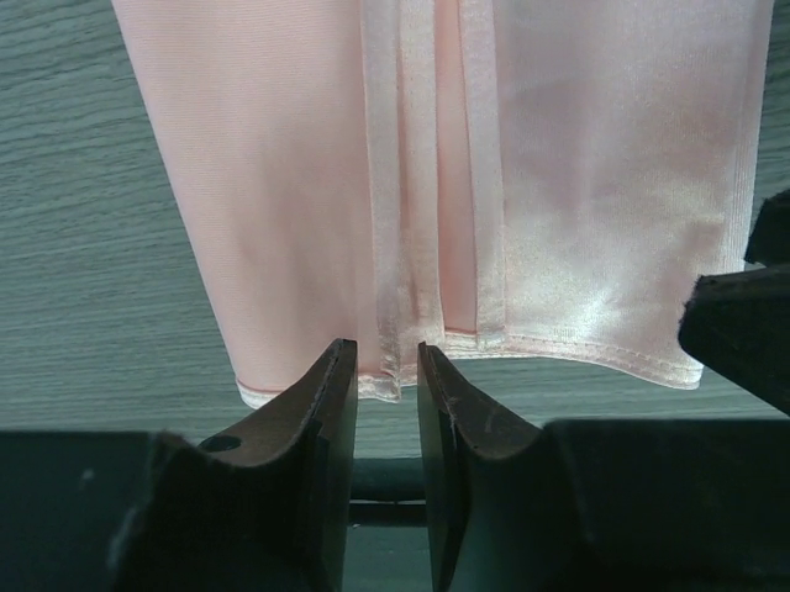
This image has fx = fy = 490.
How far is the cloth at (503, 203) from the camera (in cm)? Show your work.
Physical span ≈ 15.6 cm
Endpoints: (178, 203), (751, 203)
Span in pixels = 751 - 178 = 573 px
Depth = focal length * physical span / span in pixels = 490 * 15.6 / 573 = 13.3 cm
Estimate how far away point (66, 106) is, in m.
0.152
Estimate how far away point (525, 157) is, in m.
0.133
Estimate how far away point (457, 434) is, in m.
0.079
